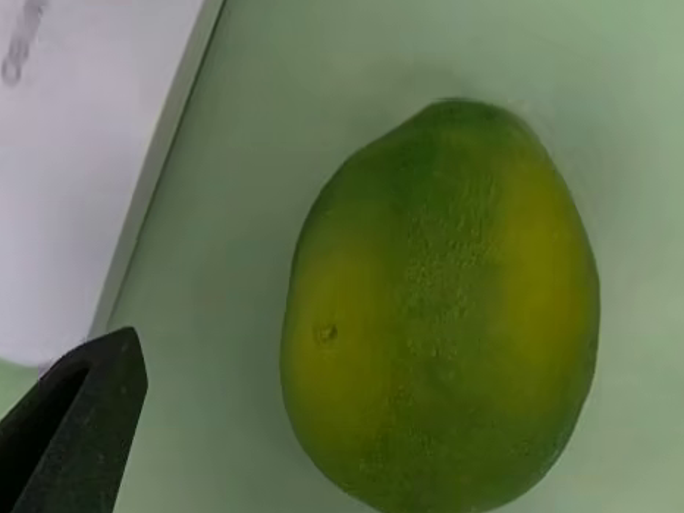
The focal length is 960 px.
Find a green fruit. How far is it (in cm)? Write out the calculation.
Position in the image: (441, 321)
Edge pixels: (288, 294), (598, 338)
Apparent size = sqrt((598 - 288)^2 + (338 - 294)^2) = 313 px
True size: about 5.9 cm
Distance = focal length * true size / apparent size = 960 * 5.9 / 313 = 18.1 cm
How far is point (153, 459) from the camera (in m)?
0.23
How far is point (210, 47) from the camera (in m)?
0.23
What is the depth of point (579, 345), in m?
0.18
